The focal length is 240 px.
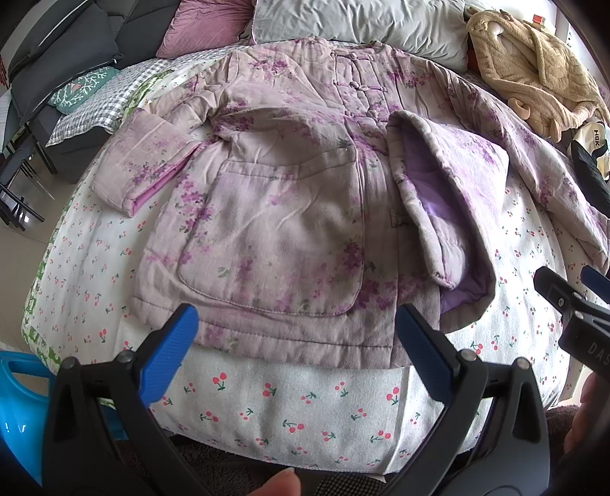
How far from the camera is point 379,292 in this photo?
0.177 m

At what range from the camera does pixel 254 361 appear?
17.2 cm

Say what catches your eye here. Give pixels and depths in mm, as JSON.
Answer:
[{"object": "bed", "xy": [290, 412], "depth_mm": 151}, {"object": "big patch pocket", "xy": [267, 244], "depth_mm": 203}]

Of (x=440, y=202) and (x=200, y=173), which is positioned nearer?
(x=440, y=202)

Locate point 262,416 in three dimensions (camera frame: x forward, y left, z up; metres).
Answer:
(0.148, 0.028, -0.139)

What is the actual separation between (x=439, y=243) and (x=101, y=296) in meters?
0.363

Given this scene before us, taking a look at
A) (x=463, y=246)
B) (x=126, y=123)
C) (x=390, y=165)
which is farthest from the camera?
(x=126, y=123)

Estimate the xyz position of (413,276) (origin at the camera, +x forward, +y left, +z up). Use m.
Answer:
(0.175, -0.097, -0.027)

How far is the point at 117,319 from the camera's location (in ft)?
0.637

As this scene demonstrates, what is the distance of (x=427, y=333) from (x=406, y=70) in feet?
2.232

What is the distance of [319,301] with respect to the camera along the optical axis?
179 mm

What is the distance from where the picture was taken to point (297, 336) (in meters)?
0.172

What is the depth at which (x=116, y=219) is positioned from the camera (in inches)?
10.33

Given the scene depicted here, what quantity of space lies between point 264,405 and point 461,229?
8.62 inches

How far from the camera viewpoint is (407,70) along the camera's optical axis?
45.3 centimetres

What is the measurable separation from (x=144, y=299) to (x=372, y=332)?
20.3 cm

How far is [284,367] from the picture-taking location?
171 millimetres

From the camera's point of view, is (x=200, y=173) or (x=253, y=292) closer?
(x=253, y=292)
